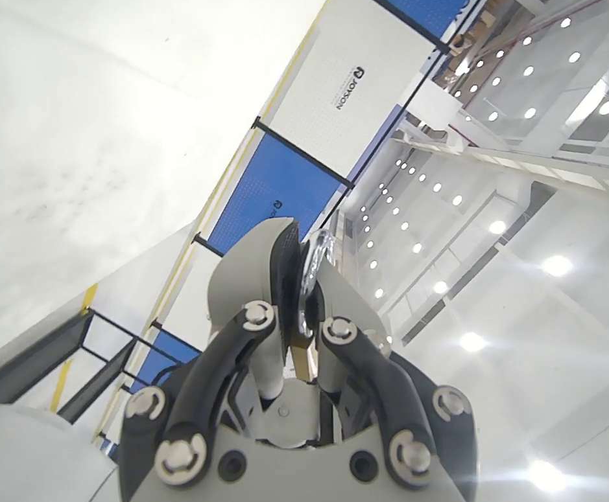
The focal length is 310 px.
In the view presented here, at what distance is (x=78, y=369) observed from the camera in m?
2.859

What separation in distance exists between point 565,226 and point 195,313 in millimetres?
8975

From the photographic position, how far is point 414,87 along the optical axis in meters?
2.787

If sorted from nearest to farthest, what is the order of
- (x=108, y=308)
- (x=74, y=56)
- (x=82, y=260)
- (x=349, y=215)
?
(x=74, y=56)
(x=82, y=260)
(x=108, y=308)
(x=349, y=215)

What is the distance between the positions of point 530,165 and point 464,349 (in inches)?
213.74

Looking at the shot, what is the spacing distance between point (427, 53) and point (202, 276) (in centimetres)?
373.6

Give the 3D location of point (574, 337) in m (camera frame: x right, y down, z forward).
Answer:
(5.960, 1.921, 6.530)

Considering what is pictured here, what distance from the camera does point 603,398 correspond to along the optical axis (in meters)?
5.635

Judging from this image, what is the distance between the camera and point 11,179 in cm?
19.4

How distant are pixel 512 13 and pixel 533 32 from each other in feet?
5.140

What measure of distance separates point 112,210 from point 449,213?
37.424ft

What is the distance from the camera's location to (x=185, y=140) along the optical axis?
15.93 inches

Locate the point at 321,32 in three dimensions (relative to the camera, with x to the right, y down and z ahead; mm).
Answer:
(150, -1961, 2730)

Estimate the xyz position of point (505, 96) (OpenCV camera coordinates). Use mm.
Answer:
(7054, -5418, 10568)

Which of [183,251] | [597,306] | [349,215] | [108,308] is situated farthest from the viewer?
[349,215]

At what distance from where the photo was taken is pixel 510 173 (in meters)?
9.643

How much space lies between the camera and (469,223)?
9.879m

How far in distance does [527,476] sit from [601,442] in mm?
1610

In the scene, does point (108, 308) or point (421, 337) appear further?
point (421, 337)

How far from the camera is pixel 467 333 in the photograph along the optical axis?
8.399 meters

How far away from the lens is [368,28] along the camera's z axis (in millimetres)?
2657

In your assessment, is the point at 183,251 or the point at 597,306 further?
the point at 597,306

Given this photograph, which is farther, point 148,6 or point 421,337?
point 421,337
